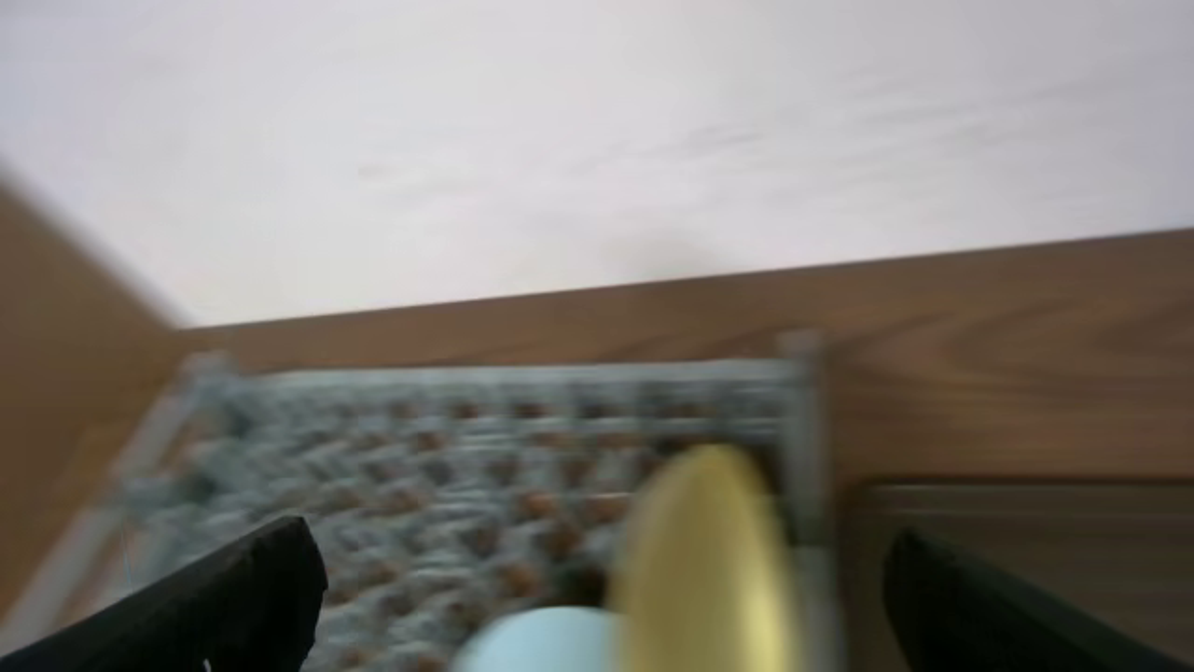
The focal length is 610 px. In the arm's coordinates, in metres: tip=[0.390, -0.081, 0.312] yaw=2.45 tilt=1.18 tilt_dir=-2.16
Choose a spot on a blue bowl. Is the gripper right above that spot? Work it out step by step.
Blue bowl: at (532, 643)
Spot straight below the gripper: below the picture
Gap right in the picture ≈ -0.079 m
Gap up in the picture ≈ 0.040 m
Picture right, in the arm's axes = (cos(yaw), sin(yaw)) = (cos(2.45), sin(2.45)) = (-0.770, 0.638)
Picture up, in the arm's axes = (-sin(yaw), cos(yaw)) = (-0.638, -0.770)
Move = gap right × picture right + gap up × picture up = -0.079 × (-0.770, 0.638) + 0.040 × (-0.638, -0.770) = (0.035, -0.081) m
Target = tip + move = (0.390, -0.081) + (0.035, -0.081) = (0.425, -0.162) m
Distance to move = √(0.035² + (-0.081)²) = 0.088 m
Lined up (within 0.02 m)? 0.088 ≥ 0.02, so no
